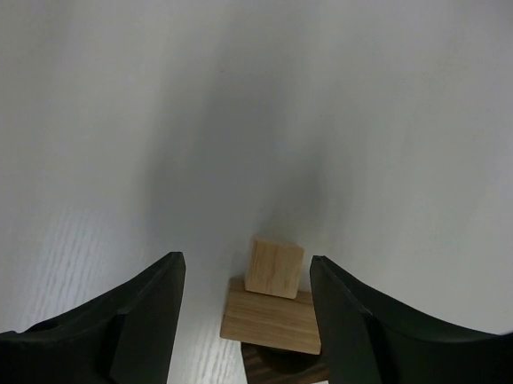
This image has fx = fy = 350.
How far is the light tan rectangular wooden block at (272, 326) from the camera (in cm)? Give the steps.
Physical size ≈ 2.9 cm
Edges: (269, 346), (278, 298)
Size in the image = √((278 − 269)² + (346 − 298)²) = 49 px
Distance = focal length × physical size / size in the image = 350 × 2.9 / 49 = 20.7 cm
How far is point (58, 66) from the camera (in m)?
0.218
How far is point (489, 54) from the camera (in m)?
0.231
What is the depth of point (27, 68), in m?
0.217
